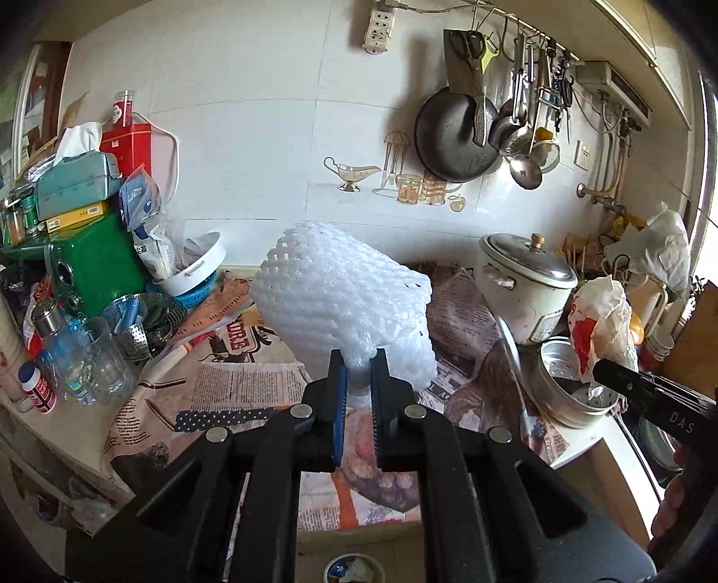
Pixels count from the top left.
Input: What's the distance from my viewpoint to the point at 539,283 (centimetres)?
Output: ~43.8 cm.
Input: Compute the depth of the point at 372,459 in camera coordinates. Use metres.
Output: ~0.323 m.
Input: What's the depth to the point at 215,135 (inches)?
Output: ~19.1 in.
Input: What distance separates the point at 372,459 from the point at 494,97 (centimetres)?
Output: ~77.0 cm.
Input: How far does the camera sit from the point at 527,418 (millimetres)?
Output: ~365 mm.
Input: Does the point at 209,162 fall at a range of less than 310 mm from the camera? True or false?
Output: False.
